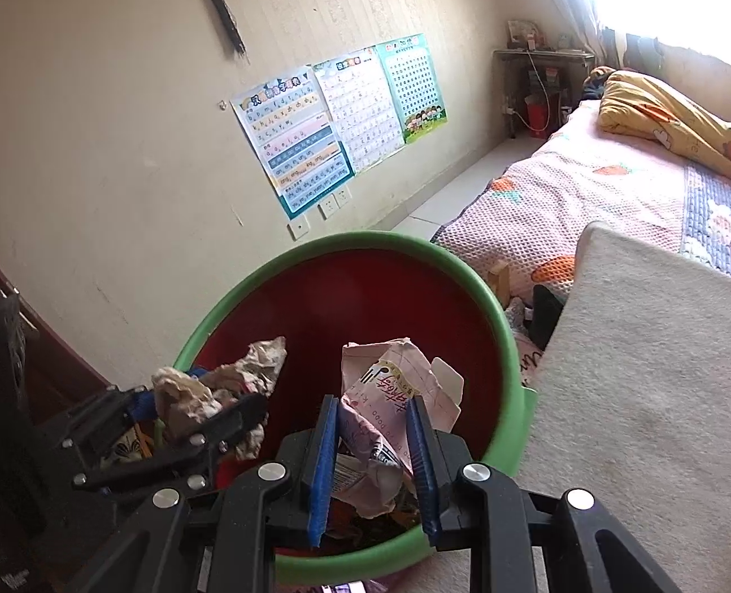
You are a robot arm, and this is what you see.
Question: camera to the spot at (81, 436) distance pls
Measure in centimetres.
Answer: 12.0 cm

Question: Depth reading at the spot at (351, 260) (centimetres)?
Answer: 26.8 cm

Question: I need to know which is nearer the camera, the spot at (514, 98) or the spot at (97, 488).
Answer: the spot at (97, 488)

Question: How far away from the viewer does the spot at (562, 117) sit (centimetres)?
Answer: 203.1 cm

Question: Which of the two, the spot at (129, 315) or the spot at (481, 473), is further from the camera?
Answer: the spot at (129, 315)

